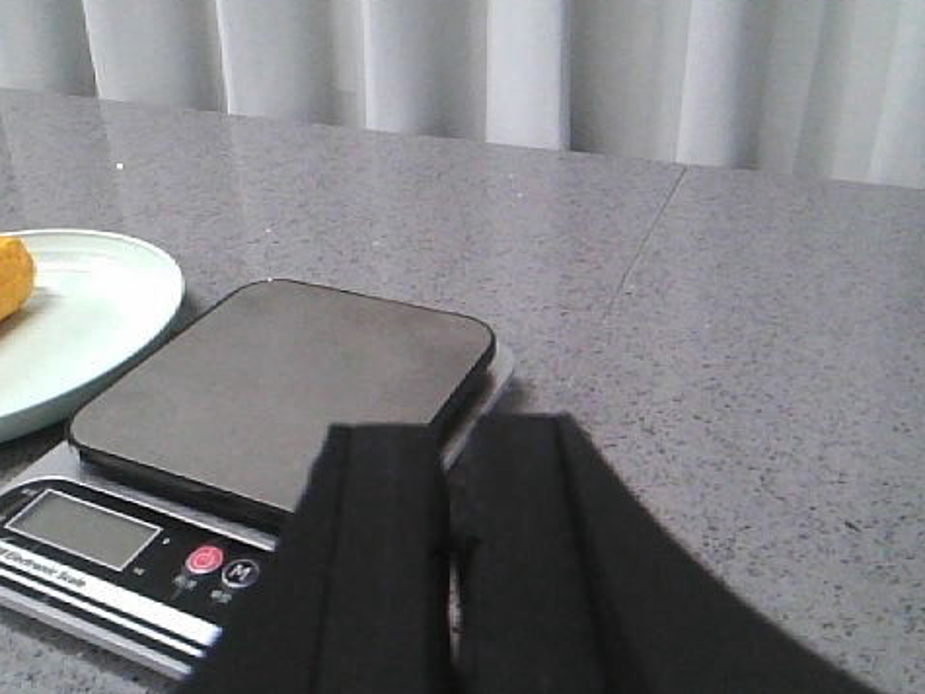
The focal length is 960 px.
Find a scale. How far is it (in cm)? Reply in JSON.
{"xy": [129, 535], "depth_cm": 33.9}
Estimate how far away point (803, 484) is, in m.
0.386
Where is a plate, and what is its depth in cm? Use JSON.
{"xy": [108, 291], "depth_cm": 52.7}
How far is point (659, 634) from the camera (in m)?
0.068
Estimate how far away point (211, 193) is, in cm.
67.8
